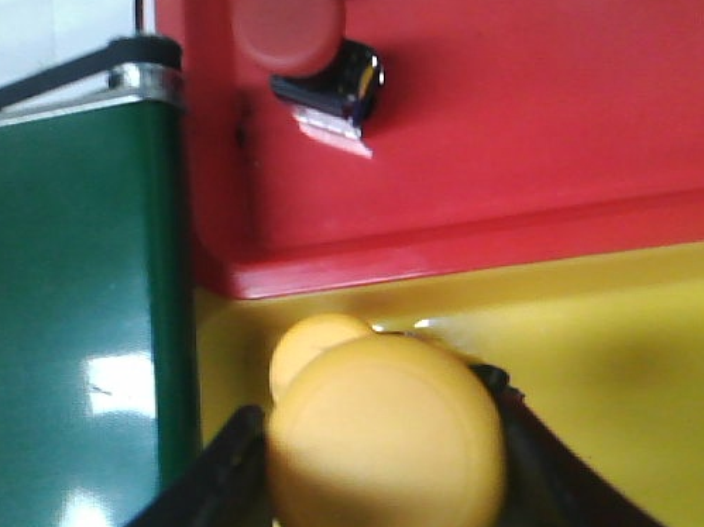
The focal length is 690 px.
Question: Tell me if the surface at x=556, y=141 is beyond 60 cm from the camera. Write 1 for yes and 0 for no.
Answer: 0

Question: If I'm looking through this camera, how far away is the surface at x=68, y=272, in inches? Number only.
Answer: 9.5

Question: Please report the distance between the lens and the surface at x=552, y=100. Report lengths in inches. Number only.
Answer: 11.2

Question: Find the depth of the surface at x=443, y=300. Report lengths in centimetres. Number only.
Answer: 27.2

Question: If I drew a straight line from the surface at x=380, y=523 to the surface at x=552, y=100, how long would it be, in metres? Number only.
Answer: 0.228

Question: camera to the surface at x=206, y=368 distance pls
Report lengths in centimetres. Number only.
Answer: 26.4

